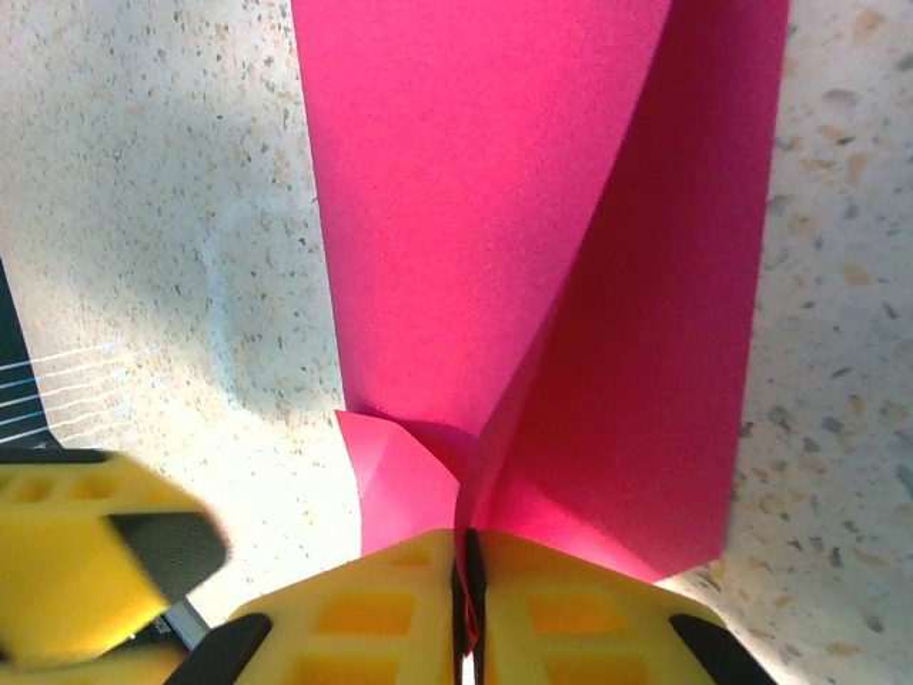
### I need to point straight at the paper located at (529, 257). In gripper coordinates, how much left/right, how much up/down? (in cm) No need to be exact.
To line the gripper up with the paper located at (529, 257) in its own frame, it should move 1cm right and 4cm up.

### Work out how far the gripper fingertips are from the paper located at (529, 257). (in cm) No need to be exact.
The fingertips are 5cm from the paper located at (529, 257).

